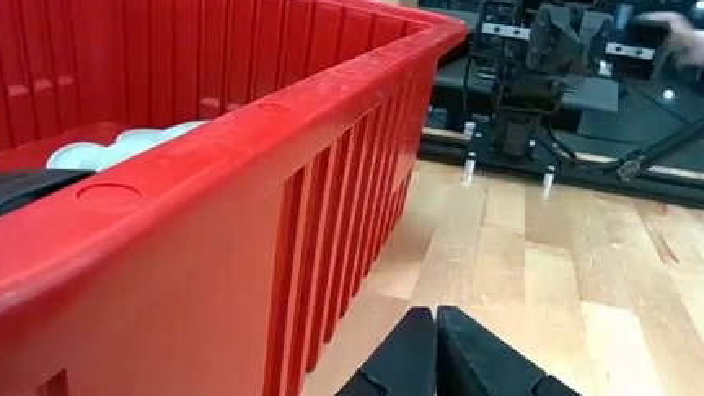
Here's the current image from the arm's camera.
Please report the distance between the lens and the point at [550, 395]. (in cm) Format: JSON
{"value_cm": 6.5}
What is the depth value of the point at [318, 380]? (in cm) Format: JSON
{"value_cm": 33.4}
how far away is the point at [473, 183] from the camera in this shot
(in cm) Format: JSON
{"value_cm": 69.6}
